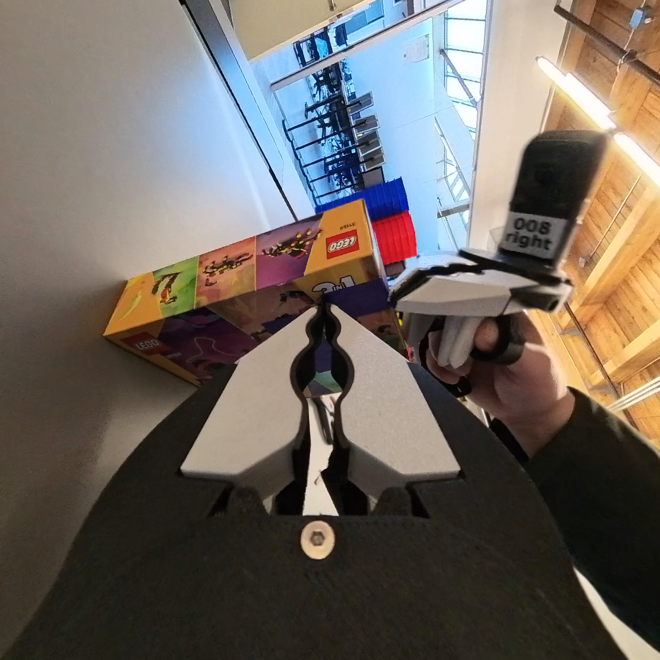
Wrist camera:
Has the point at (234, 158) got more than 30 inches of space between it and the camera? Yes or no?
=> no
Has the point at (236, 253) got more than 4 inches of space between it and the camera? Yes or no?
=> yes
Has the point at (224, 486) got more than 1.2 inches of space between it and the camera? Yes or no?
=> yes
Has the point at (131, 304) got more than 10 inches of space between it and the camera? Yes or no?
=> no
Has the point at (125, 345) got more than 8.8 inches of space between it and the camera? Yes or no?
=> no
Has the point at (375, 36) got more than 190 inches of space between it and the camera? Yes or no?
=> no
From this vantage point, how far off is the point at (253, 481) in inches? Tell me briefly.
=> 2.5 inches.
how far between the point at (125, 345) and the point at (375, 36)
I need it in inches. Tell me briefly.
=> About 170.9 inches apart.
